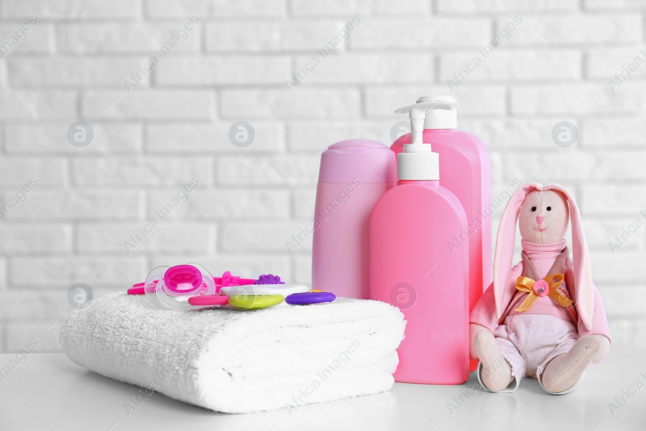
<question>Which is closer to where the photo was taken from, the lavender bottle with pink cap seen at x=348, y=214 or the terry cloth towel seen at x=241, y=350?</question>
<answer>The terry cloth towel.</answer>
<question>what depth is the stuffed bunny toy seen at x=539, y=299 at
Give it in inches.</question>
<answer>26.4 inches.</answer>
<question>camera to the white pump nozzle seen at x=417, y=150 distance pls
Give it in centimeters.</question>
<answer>67.5 centimeters.</answer>
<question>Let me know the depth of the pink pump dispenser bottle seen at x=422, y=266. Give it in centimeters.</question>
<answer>66.3 centimeters.</answer>
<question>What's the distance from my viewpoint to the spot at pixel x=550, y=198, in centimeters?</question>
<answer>67.1 centimeters.</answer>
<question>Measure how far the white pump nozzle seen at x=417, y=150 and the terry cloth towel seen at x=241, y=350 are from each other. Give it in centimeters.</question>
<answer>19.5 centimeters.</answer>
